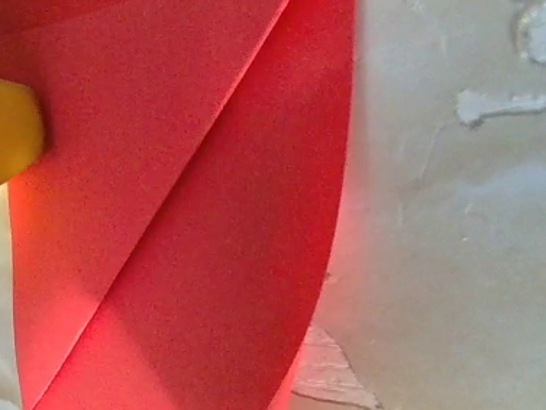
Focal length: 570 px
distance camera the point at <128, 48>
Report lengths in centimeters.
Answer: Approx. 10.8 cm
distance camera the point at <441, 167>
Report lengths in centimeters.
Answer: Approx. 7.9 cm
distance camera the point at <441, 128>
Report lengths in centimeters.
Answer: Approx. 7.9 cm
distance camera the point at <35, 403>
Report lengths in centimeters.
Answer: Approx. 14.4 cm
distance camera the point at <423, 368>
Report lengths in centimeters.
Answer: Approx. 8.4 cm
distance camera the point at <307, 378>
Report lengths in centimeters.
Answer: Approx. 9.6 cm
